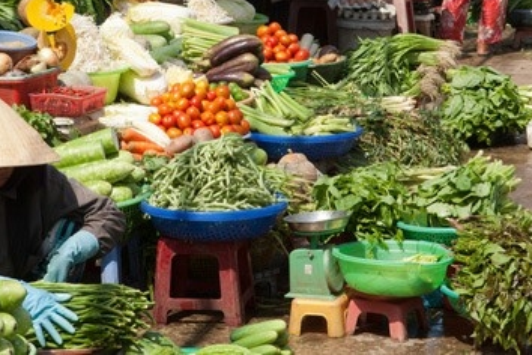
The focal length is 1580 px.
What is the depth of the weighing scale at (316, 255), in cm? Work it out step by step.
Opposite edges: (316, 210), (316, 298)
Real size ~ 39.1 cm
Apparent size = 298 - 210 = 88 px
Depth = focal length * real size / apparent size = 1580 * 39.1 / 88 = 702.0 cm
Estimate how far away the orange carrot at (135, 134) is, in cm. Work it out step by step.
Opposite edges: (121, 138), (148, 138)
Real size ~ 13.9 cm
Apparent size = 148 - 121 = 27 px
Depth = focal length * real size / apparent size = 1580 * 13.9 / 27 = 813.4 cm
